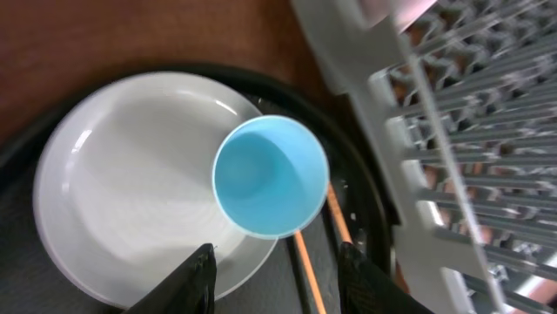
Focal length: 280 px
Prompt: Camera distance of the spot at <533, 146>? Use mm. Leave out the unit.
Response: 347

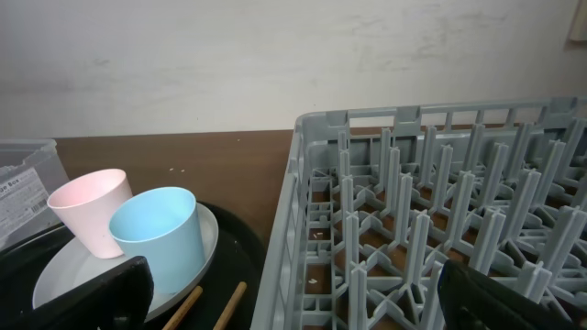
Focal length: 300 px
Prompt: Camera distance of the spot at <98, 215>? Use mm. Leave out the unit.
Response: 307

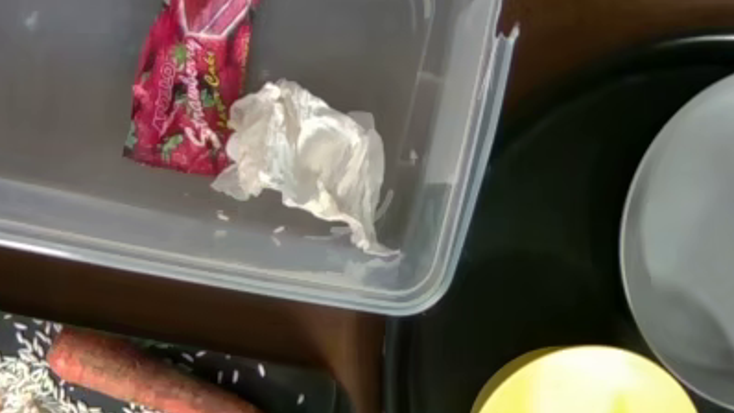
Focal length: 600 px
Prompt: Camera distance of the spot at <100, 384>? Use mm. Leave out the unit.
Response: 290

